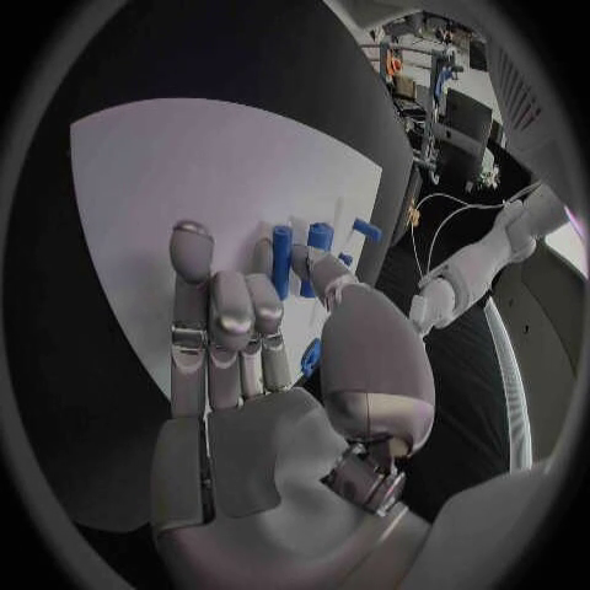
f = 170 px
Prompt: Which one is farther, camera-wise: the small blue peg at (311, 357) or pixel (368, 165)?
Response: The small blue peg at (311, 357).

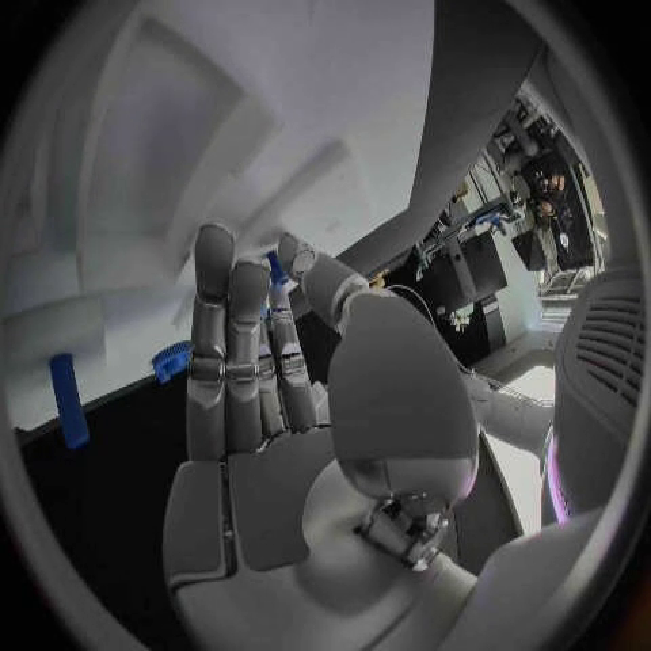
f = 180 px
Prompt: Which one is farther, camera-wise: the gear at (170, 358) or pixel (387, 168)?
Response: The gear at (170, 358).

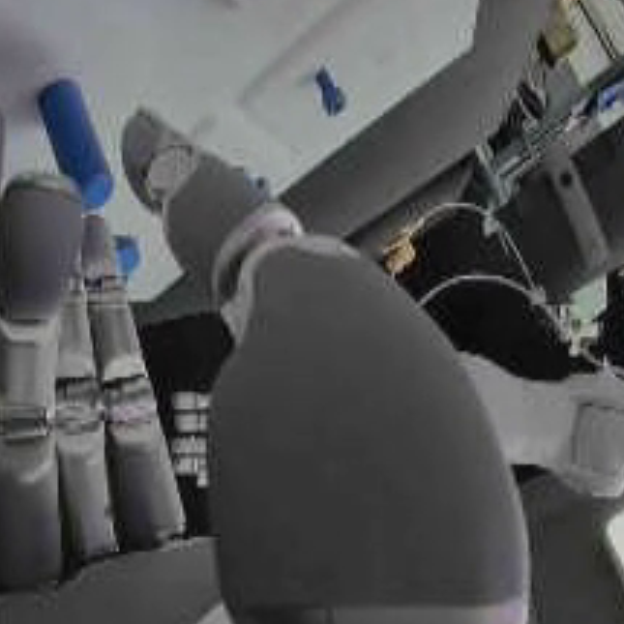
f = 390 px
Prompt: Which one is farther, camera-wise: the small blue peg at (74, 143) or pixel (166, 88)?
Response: Pixel (166, 88).

